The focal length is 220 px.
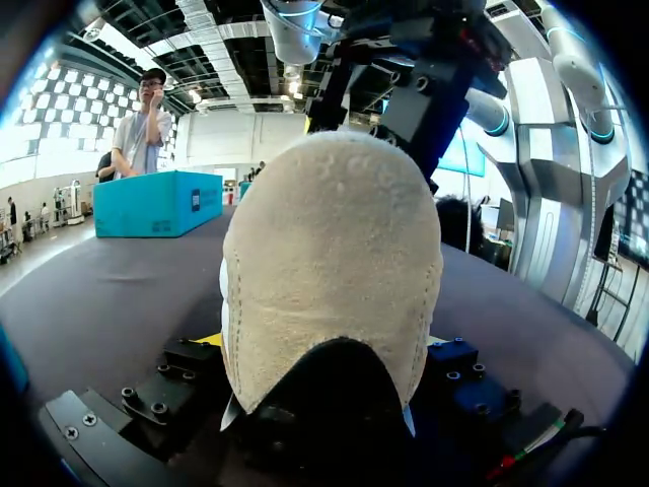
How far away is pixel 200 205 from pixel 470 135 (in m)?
2.173

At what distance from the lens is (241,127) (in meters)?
5.736

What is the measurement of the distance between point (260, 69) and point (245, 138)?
93.84 inches

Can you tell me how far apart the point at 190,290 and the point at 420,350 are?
21.9 centimetres

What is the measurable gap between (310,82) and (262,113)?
73.17 inches

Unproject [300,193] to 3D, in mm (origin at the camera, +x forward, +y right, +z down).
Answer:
(52, -5, -14)

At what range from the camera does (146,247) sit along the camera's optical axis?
30.1 cm

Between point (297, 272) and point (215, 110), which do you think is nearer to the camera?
point (297, 272)

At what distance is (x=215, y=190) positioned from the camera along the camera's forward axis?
0.606 m

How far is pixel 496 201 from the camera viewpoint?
214.3 cm

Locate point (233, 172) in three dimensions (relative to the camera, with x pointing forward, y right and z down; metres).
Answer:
(6.035, -2.789, -2.364)

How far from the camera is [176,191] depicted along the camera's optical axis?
1.158 feet

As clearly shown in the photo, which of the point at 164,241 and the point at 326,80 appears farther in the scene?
the point at 164,241

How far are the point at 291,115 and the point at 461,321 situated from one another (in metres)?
7.422

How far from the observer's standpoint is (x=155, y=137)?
839 mm

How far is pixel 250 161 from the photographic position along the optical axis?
6107 mm

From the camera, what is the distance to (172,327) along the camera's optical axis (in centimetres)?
13.4

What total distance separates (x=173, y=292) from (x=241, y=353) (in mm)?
187

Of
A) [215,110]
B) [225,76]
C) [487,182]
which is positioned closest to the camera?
[487,182]

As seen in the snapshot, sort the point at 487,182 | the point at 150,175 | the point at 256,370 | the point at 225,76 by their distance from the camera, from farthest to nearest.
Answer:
the point at 225,76, the point at 487,182, the point at 150,175, the point at 256,370

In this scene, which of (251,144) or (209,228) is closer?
(209,228)

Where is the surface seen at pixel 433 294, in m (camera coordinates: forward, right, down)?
(0.061, 0.035, 0.015)

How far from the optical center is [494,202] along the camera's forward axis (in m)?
2.177
